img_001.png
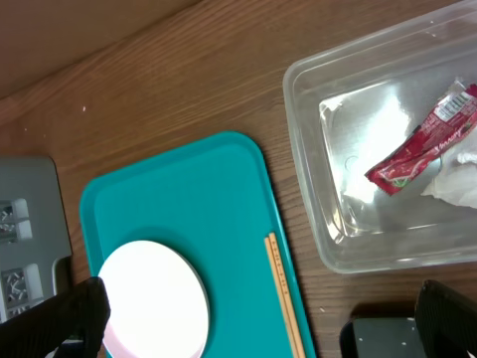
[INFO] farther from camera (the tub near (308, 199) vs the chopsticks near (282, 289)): the chopsticks
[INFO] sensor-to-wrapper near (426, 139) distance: 302 mm
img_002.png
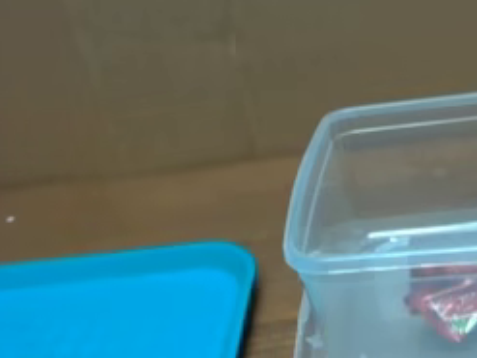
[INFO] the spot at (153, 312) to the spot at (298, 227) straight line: 183 mm
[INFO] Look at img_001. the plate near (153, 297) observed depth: 459 mm
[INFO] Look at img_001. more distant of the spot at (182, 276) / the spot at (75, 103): the spot at (75, 103)
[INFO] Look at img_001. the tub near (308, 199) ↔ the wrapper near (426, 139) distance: 140 mm
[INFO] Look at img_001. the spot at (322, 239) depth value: 300 mm
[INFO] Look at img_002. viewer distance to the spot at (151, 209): 610 mm
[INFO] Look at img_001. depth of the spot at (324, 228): 329 mm
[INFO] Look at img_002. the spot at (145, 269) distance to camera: 498 mm
